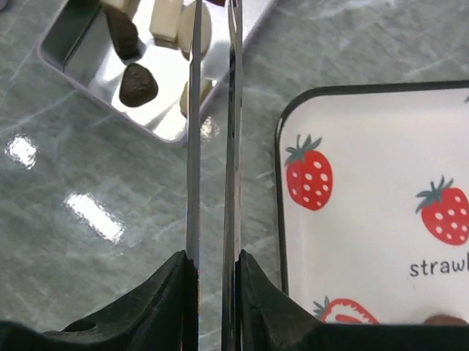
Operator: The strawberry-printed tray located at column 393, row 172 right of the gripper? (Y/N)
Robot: Y
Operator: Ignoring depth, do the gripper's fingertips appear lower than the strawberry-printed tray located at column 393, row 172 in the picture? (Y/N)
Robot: Y.
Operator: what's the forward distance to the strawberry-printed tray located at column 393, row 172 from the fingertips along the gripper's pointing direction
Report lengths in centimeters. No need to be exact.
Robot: That'd be 15 cm.
